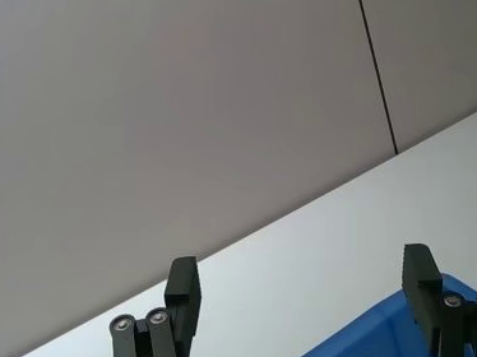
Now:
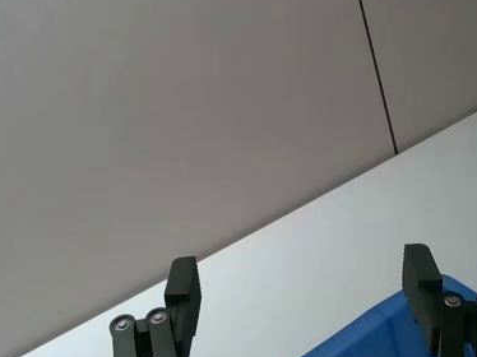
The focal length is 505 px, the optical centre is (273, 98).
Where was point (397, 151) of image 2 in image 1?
[397, 151]
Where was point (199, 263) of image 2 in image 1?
[199, 263]
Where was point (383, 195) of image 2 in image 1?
[383, 195]
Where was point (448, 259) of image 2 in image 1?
[447, 258]
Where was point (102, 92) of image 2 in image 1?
[102, 92]
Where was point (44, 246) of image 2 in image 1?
[43, 246]
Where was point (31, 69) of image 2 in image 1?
[31, 69]
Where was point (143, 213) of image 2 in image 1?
[143, 213]
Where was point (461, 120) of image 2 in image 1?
[461, 120]
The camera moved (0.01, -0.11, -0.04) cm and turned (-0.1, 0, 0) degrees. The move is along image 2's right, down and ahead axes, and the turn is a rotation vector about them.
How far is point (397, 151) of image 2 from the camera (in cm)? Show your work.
In image 1: (397, 151)
Lens distortion: small
Corrected for the turn = (397, 151) rotated by (0.1, 0, 0) degrees = (397, 150)
Disparity in y = 150 - 151 = -1 px, too small to triangulate
Estimated depth ≈ 64.4 cm
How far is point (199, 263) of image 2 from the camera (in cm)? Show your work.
In image 1: (199, 263)
Lens distortion: small
Corrected for the turn = (199, 263) rotated by (0.1, 0, 0) degrees = (199, 262)
Disparity in y = 262 - 263 = -1 px, too small to triangulate
Estimated depth ≈ 53.1 cm
